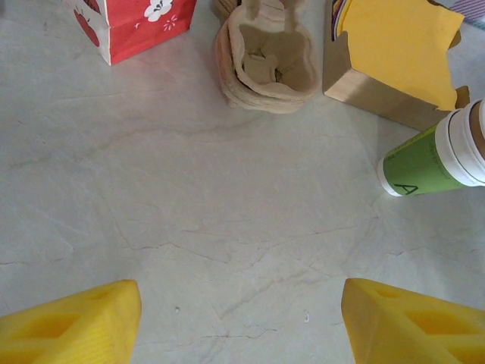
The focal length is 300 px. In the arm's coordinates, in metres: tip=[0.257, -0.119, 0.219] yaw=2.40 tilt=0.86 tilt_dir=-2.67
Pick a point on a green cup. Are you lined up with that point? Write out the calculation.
Green cup: pixel (424, 163)
Where the gripper would land if lowered straight down: (157, 290)
Offset right in the picture ~ 0.268 m
Offset up in the picture ~ 0.131 m
Picture right, in the arm's axes = (cos(yaw), sin(yaw)) = (cos(2.40), sin(2.40)) = (-0.737, 0.675)
Picture up, in the arm's axes = (-sin(yaw), cos(yaw)) = (-0.675, -0.737)
Move = offset right * picture right + offset up * picture up = 0.268 * (-0.737, 0.675) + 0.131 * (-0.675, -0.737) = (-0.286, 0.084) m
New position = tip + move = (0.257, -0.119) + (-0.286, 0.084) = (-0.029, -0.035) m
Length of the move = sqrt((-0.286)**2 + 0.084**2) = 0.298 m
Lined up (within 0.02 m)? 0.298 >= 0.02, so no
